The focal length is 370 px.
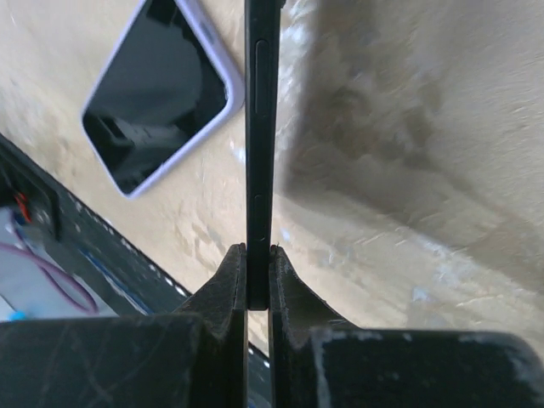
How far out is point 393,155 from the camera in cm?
15.6

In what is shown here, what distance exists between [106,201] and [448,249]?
27.7 cm

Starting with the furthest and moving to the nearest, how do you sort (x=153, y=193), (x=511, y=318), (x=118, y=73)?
(x=153, y=193) > (x=118, y=73) > (x=511, y=318)

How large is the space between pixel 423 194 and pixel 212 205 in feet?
0.43

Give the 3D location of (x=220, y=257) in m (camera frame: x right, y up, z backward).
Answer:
(-0.036, -0.037, -0.253)

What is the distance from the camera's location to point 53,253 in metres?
0.44

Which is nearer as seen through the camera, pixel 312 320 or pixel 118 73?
pixel 312 320

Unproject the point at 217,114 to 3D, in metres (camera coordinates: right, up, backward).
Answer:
(-0.028, 0.046, -0.190)

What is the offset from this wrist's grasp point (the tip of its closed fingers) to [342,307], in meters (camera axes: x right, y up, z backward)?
(0.044, -0.029, -0.057)

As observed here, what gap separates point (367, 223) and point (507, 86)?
0.254 ft

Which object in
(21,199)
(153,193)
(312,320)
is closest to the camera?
(312,320)

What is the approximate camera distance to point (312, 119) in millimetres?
171

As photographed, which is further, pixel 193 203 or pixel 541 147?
pixel 193 203

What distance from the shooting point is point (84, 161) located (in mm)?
320

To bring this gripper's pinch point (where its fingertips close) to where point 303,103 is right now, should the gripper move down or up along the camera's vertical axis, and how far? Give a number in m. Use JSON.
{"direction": "up", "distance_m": 0.074}

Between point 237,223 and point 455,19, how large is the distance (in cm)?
15.3

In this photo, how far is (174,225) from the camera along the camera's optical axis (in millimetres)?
272

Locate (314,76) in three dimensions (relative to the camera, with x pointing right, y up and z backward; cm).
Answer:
(1.8, 5.6, -16.3)

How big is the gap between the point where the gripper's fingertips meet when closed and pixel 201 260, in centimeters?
12.9

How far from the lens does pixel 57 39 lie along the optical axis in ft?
0.89

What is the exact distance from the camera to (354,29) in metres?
0.15

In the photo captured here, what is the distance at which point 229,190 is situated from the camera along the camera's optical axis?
22.2 cm

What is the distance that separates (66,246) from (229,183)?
0.28 m

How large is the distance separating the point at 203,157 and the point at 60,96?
16.5cm

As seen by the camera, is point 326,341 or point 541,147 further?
point 541,147

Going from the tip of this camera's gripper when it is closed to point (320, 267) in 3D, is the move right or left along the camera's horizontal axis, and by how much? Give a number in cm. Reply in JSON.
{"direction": "right", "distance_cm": 3.2}

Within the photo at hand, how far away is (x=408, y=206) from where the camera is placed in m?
0.16
